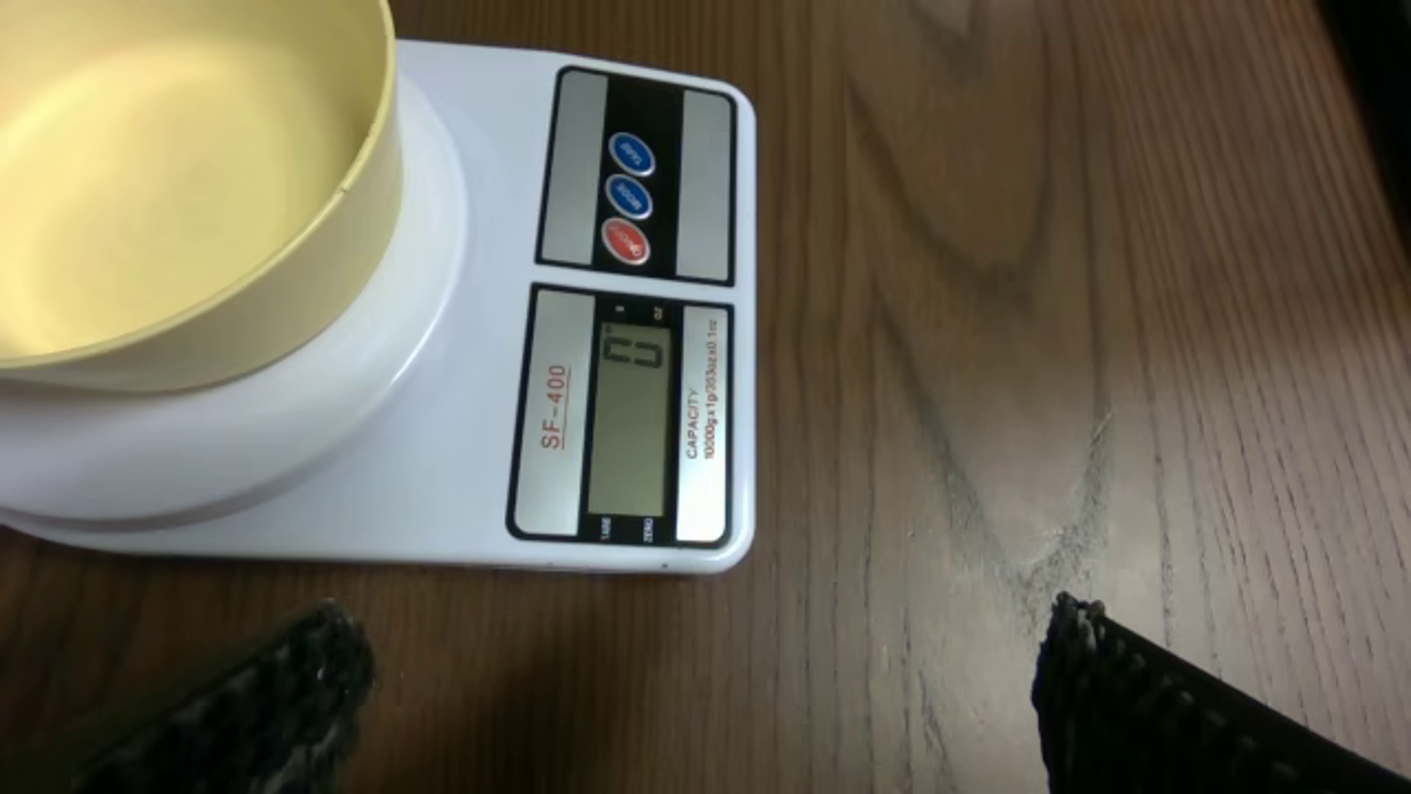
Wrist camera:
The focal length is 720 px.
Looking at this picture, how long is the grey display located at (x=633, y=345)?
approx. 51 millimeters
What is the distance between the camera and the scale?
approx. 180 millimeters
Ignore everything else; how wide is the grey display located at (x=633, y=345)?
approx. 19 millimeters
Tell me the distance between the camera and the grey display located at (x=633, y=345).
approx. 194 millimeters
